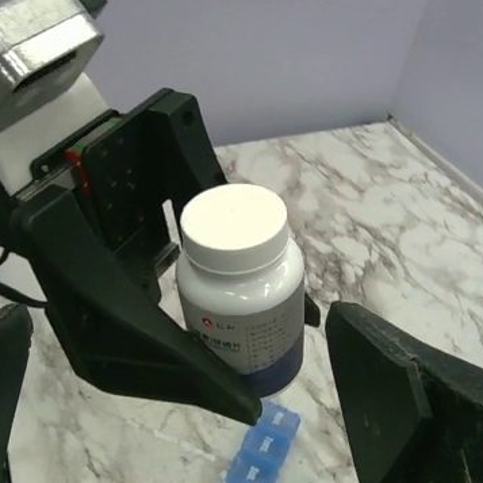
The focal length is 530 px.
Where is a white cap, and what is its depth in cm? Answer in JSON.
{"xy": [234, 223], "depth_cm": 18.7}
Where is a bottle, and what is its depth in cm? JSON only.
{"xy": [241, 268], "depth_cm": 18.2}
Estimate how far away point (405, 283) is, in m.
0.664
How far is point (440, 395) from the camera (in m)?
0.083
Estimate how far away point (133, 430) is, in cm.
49.6
